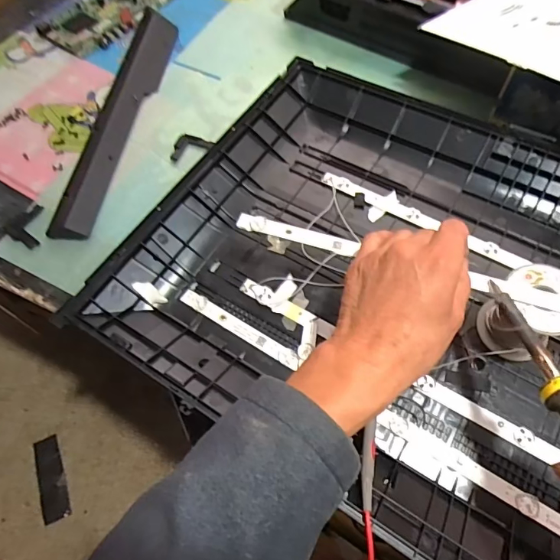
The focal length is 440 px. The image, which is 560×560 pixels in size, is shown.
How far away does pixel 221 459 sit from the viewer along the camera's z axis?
0.842 feet

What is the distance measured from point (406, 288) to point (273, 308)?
0.173m

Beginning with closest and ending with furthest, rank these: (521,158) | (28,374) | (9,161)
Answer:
(521,158) < (9,161) < (28,374)

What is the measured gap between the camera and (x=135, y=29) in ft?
2.107

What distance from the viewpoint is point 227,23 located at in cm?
65.9

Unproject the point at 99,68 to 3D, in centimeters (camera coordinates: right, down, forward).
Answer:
(-25.2, -29.6, 60.7)

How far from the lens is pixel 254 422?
0.877 ft

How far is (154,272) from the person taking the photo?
17.42 inches

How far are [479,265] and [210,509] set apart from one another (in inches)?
13.36

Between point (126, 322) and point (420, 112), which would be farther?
point (420, 112)

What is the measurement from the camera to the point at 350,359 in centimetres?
28.0

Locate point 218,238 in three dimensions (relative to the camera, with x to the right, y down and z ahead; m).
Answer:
(-0.067, -0.045, 0.473)

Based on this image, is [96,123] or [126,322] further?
[96,123]

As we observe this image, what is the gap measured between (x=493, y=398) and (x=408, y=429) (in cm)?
8.2

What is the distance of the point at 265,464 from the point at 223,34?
619 millimetres

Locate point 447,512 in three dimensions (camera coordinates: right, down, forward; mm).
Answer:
(128, 176, 335)

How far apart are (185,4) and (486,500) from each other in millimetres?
760

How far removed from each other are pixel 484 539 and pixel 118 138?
0.546 meters

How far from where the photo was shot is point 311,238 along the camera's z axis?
39.2cm

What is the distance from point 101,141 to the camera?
0.518 m

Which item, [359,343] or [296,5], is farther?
[296,5]

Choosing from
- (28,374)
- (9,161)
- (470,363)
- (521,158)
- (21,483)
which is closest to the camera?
(470,363)

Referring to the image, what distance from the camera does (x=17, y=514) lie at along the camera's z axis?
60.6 cm
